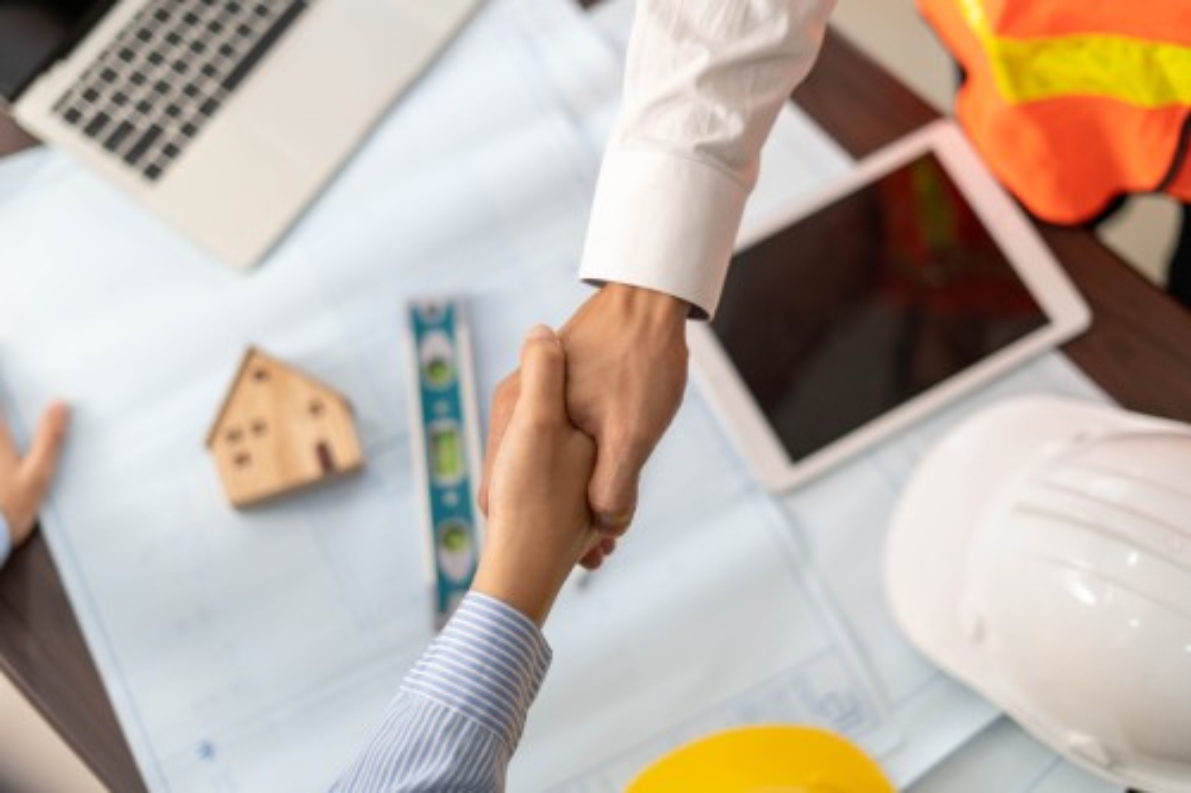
Q1. The white shirt cuff at pixel 663,227 — how wide is it in reality?
a. 8.8 centimeters b. 4.8 centimeters
A1. a

Q2. What does the tablet at pixel 875,308 measure lengthwise?
a. 92.9 centimeters b. 182.3 centimeters c. 47.4 centimeters d. 24.2 centimeters
A2. d

Q3. Which is closer to the camera if you compare the white shirt cuff at pixel 663,227 and the tablet at pixel 875,308?
a. the tablet b. the white shirt cuff
A3. b

